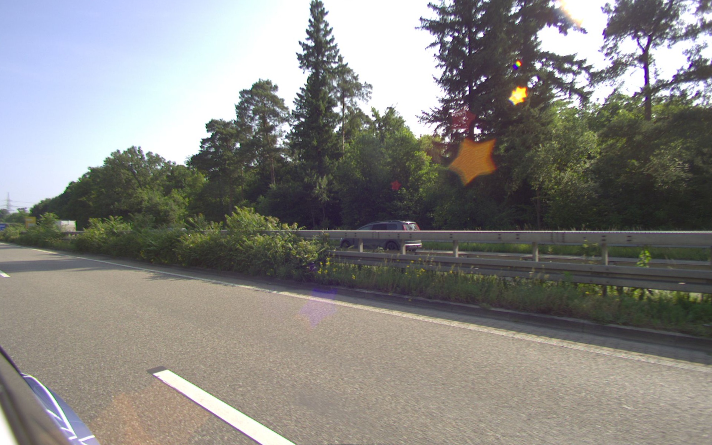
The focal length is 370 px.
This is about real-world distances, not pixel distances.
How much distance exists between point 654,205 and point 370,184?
23486 millimetres

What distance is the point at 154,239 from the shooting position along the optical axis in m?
16.6

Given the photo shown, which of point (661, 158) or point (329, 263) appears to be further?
point (661, 158)

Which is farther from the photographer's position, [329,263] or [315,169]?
[315,169]

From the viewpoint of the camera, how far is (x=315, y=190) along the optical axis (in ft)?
148

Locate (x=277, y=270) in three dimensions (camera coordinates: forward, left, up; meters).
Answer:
(10.16, 2.01, -1.30)

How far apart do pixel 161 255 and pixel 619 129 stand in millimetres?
28260

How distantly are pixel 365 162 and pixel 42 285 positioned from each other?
104ft

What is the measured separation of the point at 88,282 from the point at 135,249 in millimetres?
6909

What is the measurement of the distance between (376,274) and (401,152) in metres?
32.0

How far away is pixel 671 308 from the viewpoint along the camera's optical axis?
5.18 meters

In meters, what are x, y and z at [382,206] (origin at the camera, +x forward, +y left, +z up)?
(38.11, -3.34, 1.48)

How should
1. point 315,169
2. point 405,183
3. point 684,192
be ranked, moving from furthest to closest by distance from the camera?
point 315,169 > point 405,183 > point 684,192

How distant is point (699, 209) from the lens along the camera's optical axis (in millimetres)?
23953

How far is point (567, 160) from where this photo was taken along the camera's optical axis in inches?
987

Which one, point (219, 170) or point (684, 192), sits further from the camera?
point (219, 170)

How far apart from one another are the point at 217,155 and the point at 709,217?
196ft

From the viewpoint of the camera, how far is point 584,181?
26.6 m

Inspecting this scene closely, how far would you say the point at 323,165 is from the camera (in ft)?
157

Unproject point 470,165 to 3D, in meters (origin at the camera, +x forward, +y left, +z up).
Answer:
(34.79, -11.22, 5.06)

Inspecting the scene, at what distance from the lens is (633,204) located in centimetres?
2549

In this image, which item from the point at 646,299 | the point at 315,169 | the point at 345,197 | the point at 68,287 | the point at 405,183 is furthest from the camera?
the point at 315,169

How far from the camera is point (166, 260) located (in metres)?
14.9
